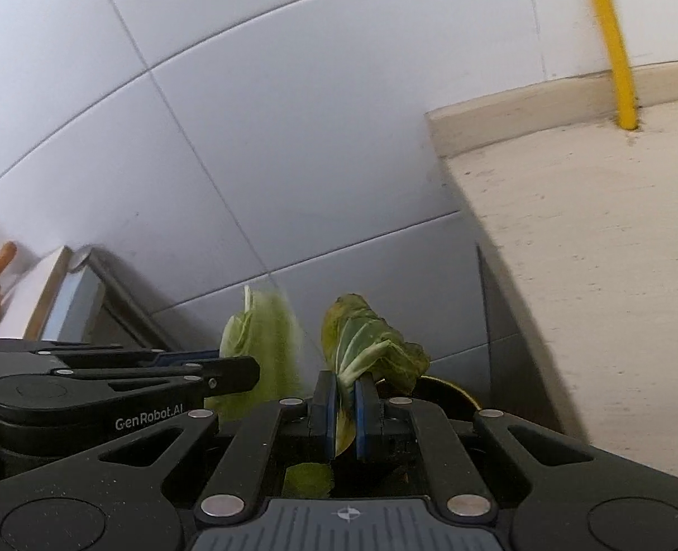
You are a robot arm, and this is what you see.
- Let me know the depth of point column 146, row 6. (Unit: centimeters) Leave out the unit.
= 25.6
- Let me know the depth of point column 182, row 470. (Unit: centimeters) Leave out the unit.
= 6.6
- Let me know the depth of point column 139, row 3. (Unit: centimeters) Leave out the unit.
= 25.3
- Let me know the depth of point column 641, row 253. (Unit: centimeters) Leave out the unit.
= 21.6
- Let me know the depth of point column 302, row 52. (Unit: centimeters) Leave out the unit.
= 30.2
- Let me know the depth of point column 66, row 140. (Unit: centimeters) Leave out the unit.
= 32.2
